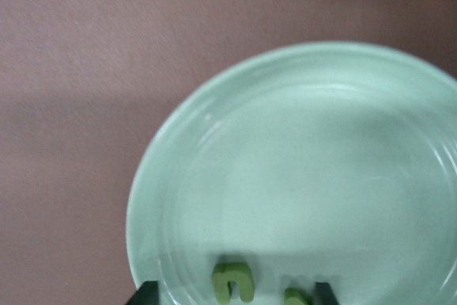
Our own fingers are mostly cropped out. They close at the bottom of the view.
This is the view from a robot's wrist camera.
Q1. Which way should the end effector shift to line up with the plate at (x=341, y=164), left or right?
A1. right

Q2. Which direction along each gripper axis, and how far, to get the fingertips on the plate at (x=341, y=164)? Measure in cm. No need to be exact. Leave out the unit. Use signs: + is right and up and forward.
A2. (6, 7, 1)

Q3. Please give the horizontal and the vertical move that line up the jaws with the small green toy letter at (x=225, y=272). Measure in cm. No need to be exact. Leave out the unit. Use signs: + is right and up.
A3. (-1, 1)

